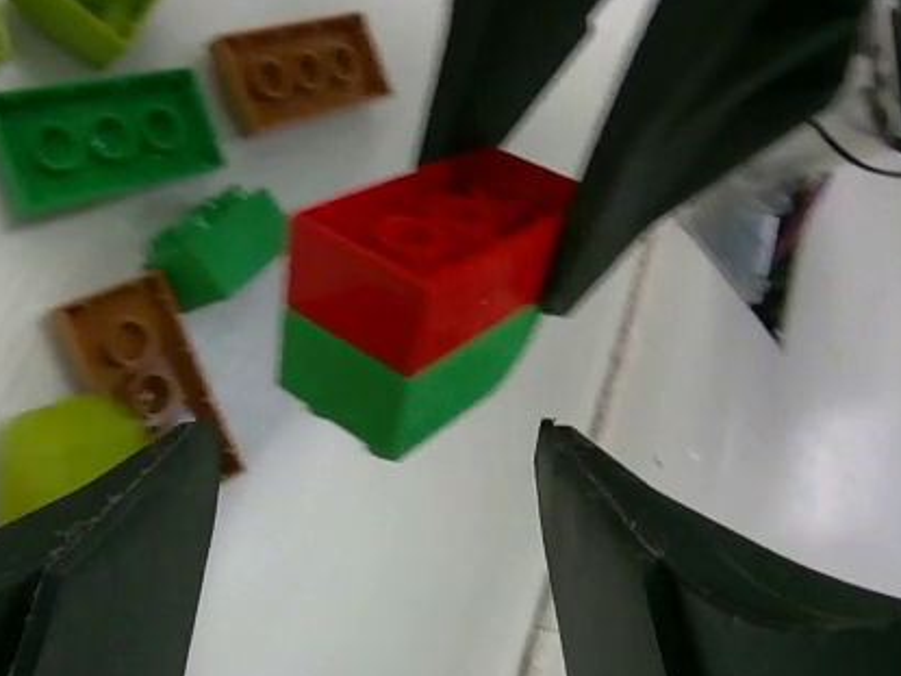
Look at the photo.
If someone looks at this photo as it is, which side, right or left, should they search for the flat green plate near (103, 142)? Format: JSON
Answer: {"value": "left"}
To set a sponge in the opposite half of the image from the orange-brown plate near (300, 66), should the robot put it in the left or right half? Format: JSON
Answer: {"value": "right"}
